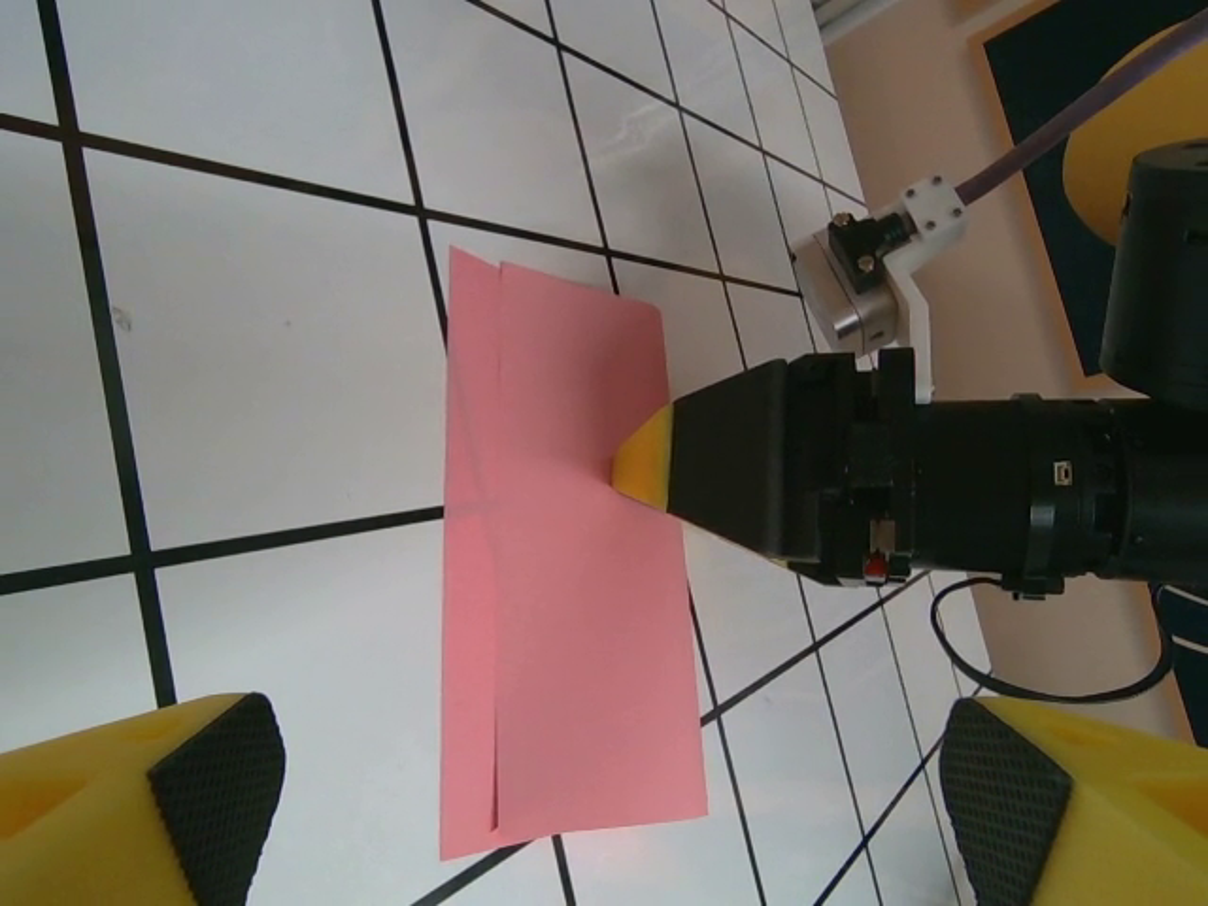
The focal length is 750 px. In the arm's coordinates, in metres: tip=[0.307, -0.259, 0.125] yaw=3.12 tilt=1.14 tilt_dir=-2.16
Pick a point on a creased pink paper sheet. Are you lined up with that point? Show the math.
Creased pink paper sheet: at (569, 703)
Spot straight below the gripper: (211, 746)
Error right in the picture ≈ 0.113 m
Error up in the picture ≈ 0.017 m
Picture right, in the arm's axes = (cos(yaw), sin(yaw)) = (cos(3.12), sin(3.12)) = (-1.000, 0.022)
Picture up, in the arm's axes = (-sin(yaw), cos(yaw)) = (-0.022, -1.000)
Move = error right * picture right + error up * picture up = 0.113 * (-1.000, 0.022) + 0.017 * (-0.022, -1.000) = (-0.113, -0.015) m
Target = tip + move = (0.307, -0.259) + (-0.113, -0.015) = (0.194, -0.274) m
Distance to move = sqrt((-0.113)^2 + (-0.015)^2) = 0.114 m
Lined up (within 0.02 m)? 0.114 >= 0.02, so no
